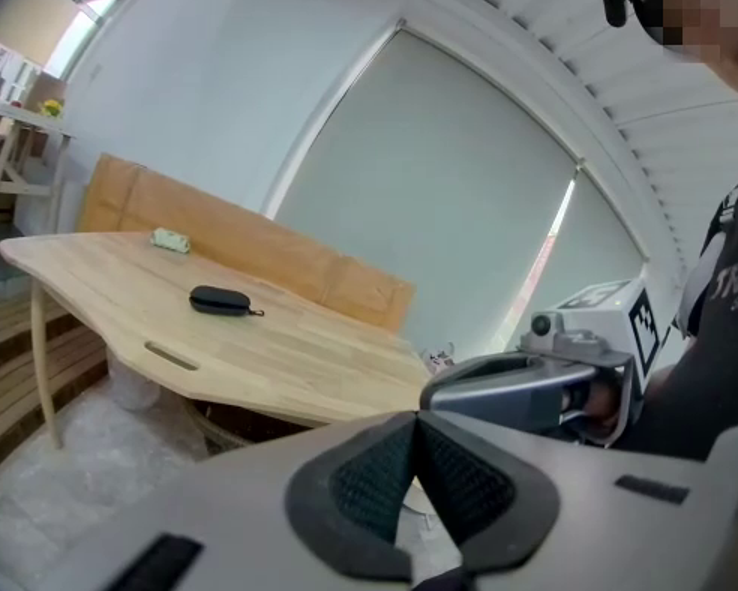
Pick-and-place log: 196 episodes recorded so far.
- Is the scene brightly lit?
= Yes, the room is bright, though the image looks a bit soft.
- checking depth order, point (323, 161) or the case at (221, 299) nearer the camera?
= case at (221, 299)
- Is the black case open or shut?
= Shut
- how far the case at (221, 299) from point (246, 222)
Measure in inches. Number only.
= 21.3
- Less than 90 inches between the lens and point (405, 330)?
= Yes
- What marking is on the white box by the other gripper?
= It has black-and-white square markers on its faces.
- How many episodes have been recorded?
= So far, 196 episodes have been recorded.
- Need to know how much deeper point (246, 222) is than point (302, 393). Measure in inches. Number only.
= 20.9
